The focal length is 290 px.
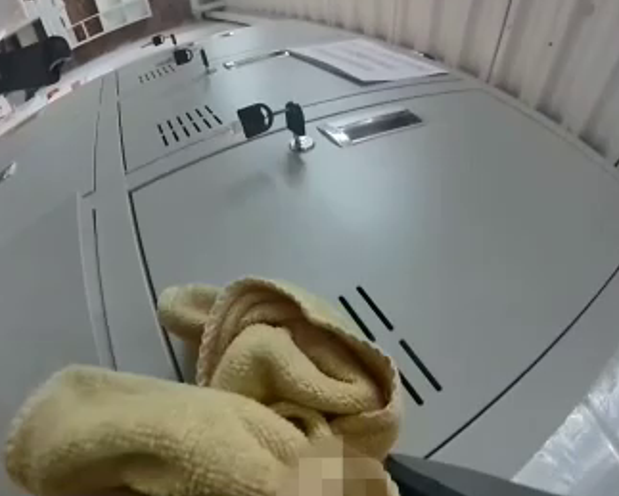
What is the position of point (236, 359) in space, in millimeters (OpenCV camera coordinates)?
(-26, 38, 95)

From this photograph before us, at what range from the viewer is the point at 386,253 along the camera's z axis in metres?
0.163

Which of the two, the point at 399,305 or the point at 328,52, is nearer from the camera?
the point at 399,305

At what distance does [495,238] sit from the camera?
0.167 m

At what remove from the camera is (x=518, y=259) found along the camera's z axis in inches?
6.09

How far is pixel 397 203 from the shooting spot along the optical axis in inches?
7.49

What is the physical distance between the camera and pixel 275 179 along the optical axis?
216 millimetres

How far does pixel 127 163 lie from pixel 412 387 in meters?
0.301

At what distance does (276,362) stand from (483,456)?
97 mm

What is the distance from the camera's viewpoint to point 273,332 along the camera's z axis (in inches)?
3.94

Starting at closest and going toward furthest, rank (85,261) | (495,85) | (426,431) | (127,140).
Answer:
(426,431) → (85,261) → (127,140) → (495,85)

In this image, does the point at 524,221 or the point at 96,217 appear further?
the point at 96,217

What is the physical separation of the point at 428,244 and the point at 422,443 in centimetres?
11.2

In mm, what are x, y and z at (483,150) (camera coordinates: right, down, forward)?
(153, -94, 237)

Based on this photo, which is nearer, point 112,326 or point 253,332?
point 253,332

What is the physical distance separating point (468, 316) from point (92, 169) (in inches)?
13.71

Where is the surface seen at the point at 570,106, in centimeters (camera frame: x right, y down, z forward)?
(107.0, -67.5, 94.6)

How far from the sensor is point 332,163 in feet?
0.736

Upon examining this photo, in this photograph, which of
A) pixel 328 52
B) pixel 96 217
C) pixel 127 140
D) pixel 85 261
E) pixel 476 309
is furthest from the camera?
pixel 328 52

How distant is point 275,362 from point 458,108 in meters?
0.333

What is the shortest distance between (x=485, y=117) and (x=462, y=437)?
320 millimetres

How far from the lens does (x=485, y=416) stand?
9.9 cm

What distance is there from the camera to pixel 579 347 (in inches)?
4.45
